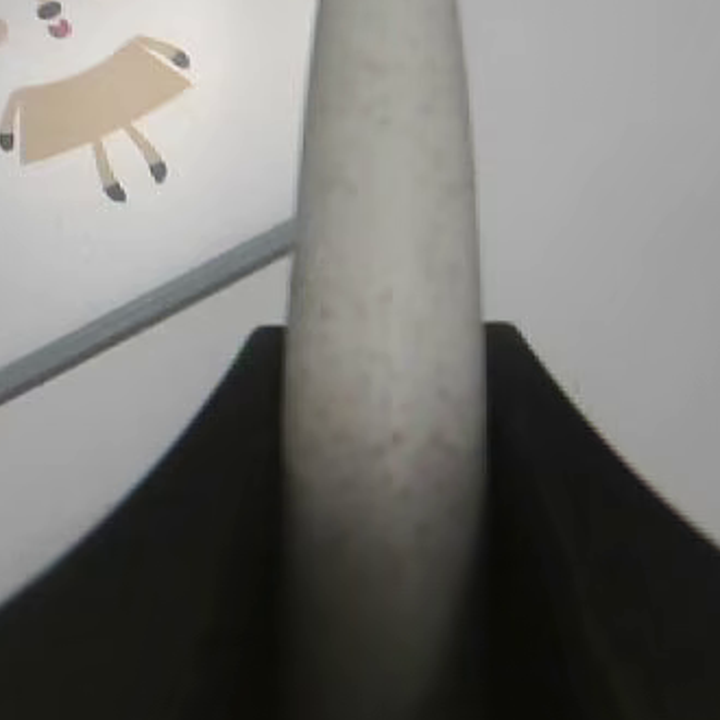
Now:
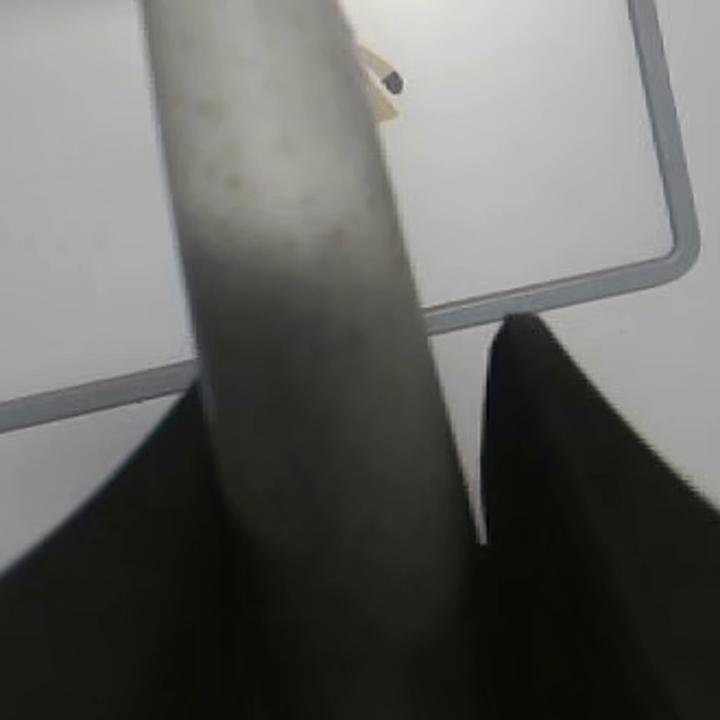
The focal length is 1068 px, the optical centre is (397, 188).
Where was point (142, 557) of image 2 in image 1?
on the gripper
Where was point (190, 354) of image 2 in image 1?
[68, 325]
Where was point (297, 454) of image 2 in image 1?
moved
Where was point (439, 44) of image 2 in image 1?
[206, 20]
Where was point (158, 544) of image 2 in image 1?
on the gripper
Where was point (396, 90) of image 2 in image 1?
[181, 64]
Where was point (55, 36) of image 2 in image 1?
out of view
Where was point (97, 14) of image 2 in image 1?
out of view
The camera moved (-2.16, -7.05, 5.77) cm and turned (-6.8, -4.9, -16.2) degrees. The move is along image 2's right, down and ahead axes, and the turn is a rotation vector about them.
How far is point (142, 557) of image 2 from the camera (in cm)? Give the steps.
Same point in image 1: it moves with the camera, so can't triangulate
Depth by eye ≈ 7.5 cm
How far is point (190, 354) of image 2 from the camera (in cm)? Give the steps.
Same point in image 1: (68, 325)
Lens distortion: small
With the camera's turn undone = (68, 325) rotated by (6.8, 4.9, 16.2) degrees = (159, 116)
Shift in y = 116 - 354 = -238 px
Pixels from centre = 116 - 188 = -72 px
Depth = (focal length × move down - pixels from centre × move ahead) / shift = (1068 × (-7.05) - (-72) × 5.77) / (-238) = (-7529.4 - (-415.44)) / (-238) = -7113.96 / (-238) = 29.9 cm
